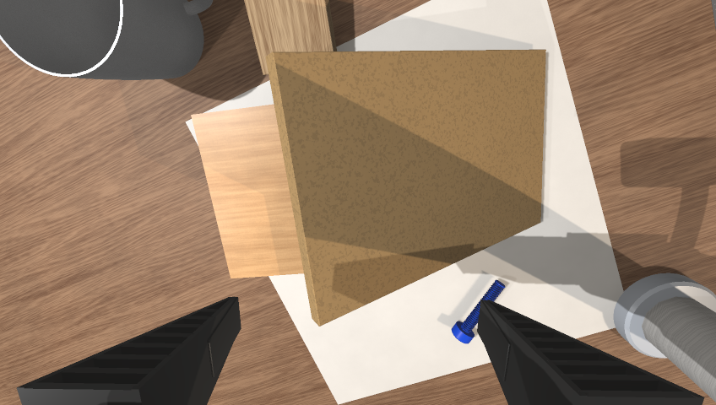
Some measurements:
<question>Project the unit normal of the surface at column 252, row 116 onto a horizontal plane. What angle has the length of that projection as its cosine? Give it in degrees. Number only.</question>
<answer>90</answer>
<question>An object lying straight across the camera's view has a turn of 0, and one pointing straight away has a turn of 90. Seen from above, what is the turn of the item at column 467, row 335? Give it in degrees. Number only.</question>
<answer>62</answer>
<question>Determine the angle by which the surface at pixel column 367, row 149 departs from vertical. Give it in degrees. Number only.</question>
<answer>53</answer>
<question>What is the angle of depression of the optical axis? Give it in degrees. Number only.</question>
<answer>74</answer>
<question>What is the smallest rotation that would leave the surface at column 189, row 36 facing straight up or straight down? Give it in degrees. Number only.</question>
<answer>84</answer>
